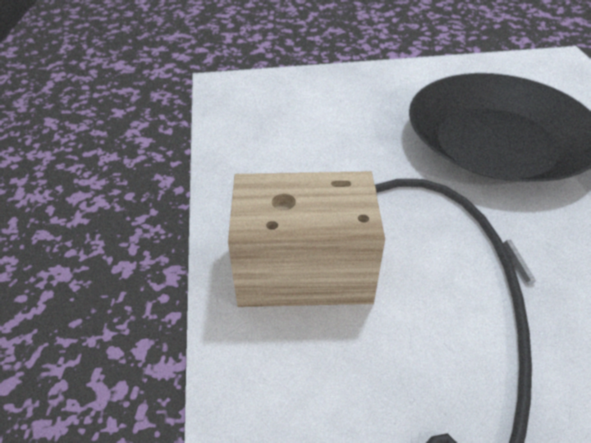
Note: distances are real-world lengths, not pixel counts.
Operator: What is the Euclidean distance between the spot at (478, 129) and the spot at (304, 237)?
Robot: 23 cm
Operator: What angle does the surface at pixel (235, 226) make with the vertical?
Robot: 90°
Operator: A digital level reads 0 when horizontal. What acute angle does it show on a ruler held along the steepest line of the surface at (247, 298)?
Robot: 90°
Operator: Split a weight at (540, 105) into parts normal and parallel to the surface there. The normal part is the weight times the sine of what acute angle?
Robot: 51°
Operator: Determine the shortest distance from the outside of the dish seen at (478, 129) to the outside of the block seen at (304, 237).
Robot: 8 cm
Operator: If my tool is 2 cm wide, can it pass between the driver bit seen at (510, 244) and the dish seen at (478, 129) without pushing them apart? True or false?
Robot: true
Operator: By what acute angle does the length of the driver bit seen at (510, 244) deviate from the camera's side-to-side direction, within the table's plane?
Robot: 81°
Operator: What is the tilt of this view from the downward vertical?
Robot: 45°
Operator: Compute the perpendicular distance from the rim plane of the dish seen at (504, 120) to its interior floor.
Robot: 2 cm
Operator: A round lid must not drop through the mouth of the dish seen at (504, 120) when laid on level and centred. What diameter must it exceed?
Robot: 14 cm
